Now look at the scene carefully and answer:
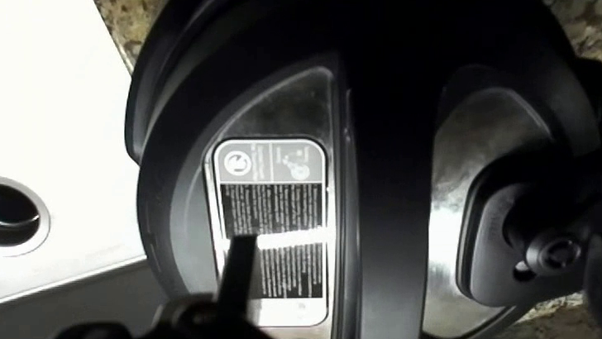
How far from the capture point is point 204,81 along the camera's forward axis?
0.827ft

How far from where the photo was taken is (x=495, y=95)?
0.247 m

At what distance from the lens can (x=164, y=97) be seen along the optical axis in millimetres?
265

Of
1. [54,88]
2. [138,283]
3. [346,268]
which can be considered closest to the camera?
[346,268]

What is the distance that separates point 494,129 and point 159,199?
14.8 centimetres

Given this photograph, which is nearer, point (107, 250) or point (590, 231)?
point (590, 231)

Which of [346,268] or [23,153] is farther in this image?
[23,153]

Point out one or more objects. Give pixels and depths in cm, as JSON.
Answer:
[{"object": "round valve", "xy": [556, 252], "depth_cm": 24.7}, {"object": "printed label", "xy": [277, 212], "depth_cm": 27.1}]

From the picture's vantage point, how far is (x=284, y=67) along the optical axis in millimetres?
242

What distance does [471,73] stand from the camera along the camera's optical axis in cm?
23.9

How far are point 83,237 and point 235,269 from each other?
0.667m

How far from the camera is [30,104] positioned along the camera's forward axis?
0.657 meters

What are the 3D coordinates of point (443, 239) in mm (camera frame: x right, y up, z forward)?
(66, -33, 278)

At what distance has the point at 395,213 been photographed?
22.2cm

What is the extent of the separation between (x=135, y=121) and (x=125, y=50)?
18.3 centimetres

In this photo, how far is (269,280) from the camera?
28.8 centimetres

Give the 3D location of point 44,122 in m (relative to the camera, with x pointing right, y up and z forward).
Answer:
(-0.278, 0.050, 0.669)

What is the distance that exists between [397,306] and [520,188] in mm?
76
